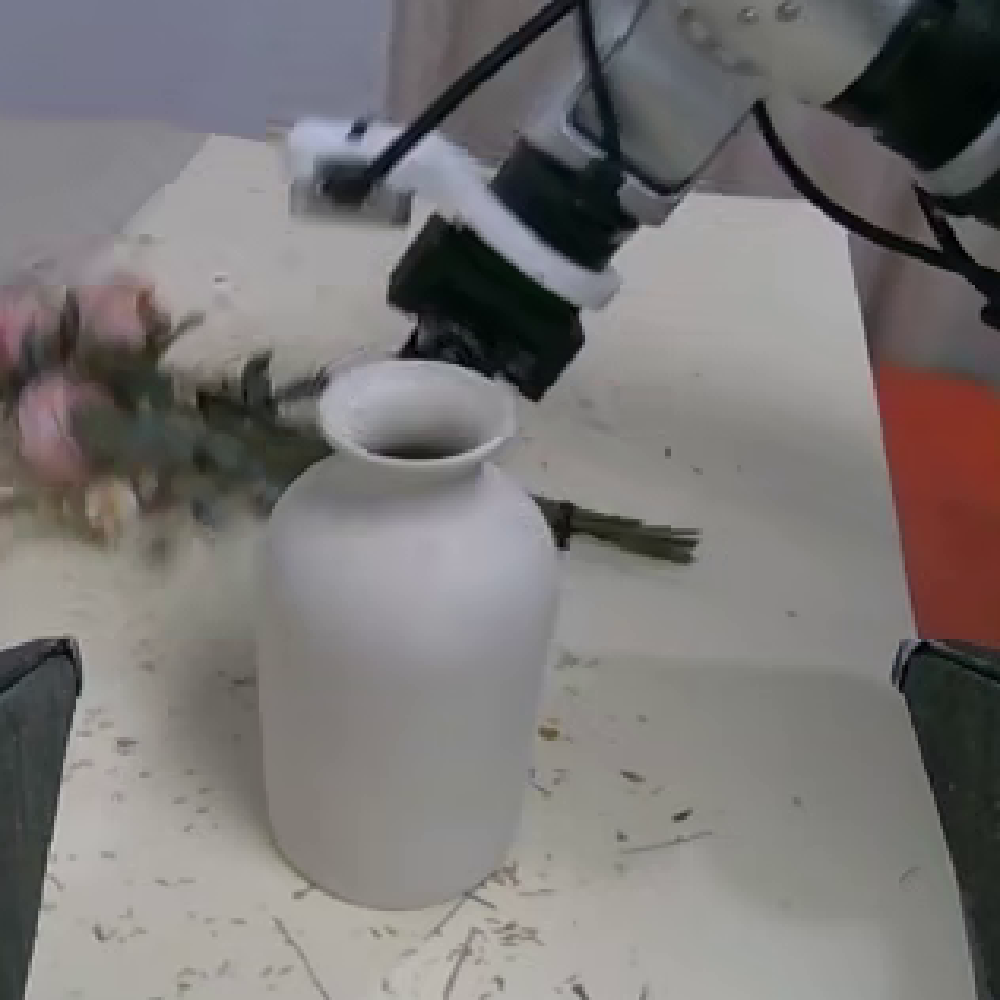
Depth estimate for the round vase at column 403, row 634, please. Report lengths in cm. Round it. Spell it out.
Twenty-eight centimetres.
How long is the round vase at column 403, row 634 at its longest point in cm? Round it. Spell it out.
Fourteen centimetres.
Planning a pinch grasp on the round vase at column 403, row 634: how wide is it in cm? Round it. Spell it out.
Seven centimetres.
